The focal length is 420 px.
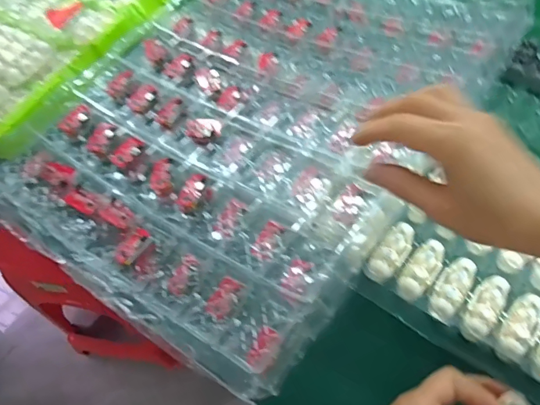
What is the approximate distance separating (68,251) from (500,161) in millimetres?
363

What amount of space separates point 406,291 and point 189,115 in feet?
0.953

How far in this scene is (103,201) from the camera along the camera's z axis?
42.0cm

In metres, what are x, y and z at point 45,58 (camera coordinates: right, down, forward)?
(-0.258, -0.161, 0.521)

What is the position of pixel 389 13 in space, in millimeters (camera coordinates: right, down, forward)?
(139, -216, 529)

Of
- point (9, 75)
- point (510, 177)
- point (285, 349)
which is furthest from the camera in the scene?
point (9, 75)

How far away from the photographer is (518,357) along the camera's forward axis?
329 millimetres

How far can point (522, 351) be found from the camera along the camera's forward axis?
13.01 inches

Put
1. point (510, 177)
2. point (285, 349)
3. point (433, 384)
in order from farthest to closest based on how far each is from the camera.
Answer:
point (285, 349), point (433, 384), point (510, 177)

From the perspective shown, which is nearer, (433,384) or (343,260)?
(433,384)

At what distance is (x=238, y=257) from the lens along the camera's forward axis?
369mm

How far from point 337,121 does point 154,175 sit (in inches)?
7.39

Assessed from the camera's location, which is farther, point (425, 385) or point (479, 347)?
point (479, 347)

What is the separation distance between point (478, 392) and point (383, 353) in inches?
3.56

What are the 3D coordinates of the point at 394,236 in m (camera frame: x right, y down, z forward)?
(0.116, 0.034, 0.393)

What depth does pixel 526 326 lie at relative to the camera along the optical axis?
13.41 inches

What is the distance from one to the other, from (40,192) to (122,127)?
108 mm

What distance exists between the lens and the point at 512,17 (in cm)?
46.2

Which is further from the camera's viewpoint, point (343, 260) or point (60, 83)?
point (60, 83)

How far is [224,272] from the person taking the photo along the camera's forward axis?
0.366 metres

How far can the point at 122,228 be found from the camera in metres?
0.395

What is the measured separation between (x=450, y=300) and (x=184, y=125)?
31.7 cm

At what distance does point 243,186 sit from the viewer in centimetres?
41.3
